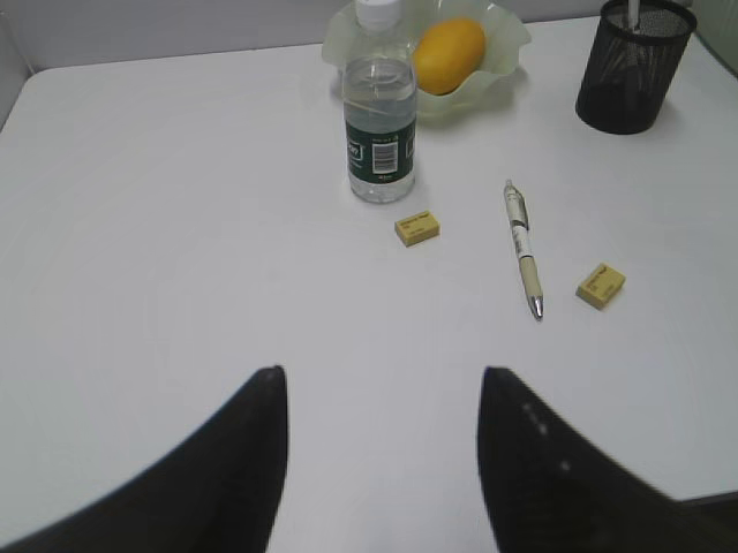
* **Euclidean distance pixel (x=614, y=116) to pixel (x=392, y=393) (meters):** 0.354
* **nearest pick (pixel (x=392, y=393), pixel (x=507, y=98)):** pixel (x=392, y=393)
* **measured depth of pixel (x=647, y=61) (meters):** 0.499
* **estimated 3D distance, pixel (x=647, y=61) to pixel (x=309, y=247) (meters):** 0.335
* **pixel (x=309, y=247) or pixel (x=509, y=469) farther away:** pixel (x=309, y=247)
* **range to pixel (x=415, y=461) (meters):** 0.347
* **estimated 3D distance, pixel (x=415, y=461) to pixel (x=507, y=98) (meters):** 0.405
